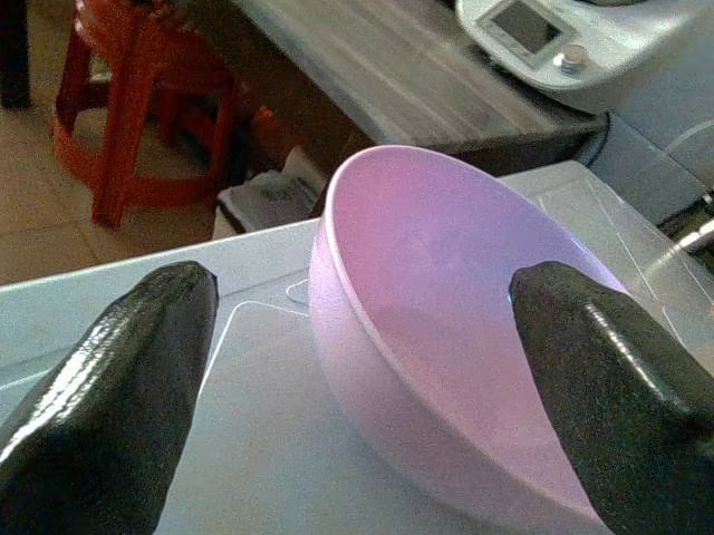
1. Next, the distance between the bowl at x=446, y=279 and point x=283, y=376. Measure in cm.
Approx. 9.0 cm.
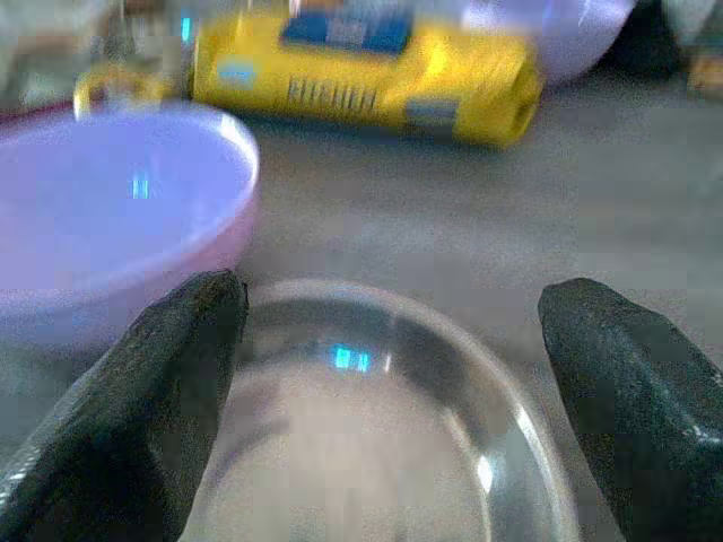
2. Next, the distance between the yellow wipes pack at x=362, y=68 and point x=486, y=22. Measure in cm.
Approx. 12.9 cm.
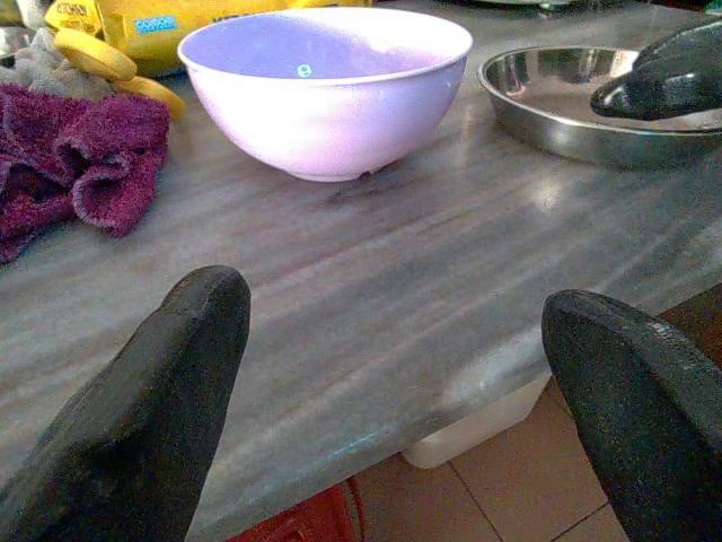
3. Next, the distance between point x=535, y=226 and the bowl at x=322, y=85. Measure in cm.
Approx. 10.8 cm.
